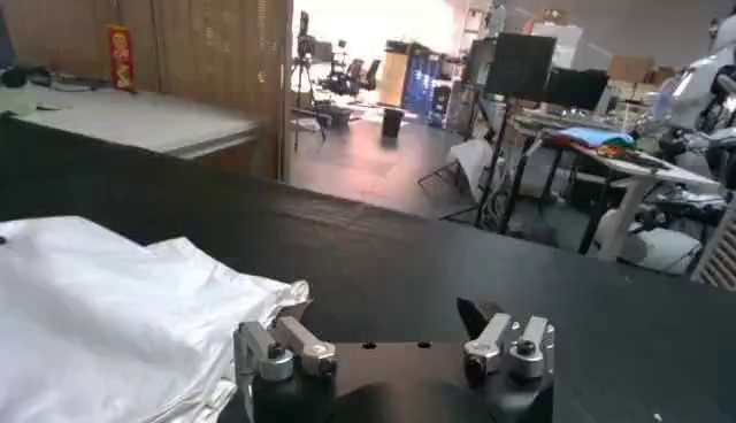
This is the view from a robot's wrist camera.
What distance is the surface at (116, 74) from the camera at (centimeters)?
131.6 centimeters
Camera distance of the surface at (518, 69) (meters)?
2.046 meters
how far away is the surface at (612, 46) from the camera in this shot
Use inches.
243.7 inches
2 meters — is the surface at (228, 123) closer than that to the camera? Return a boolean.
true
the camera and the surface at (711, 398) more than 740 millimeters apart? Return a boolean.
false
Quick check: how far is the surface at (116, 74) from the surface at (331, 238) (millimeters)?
1273 millimeters
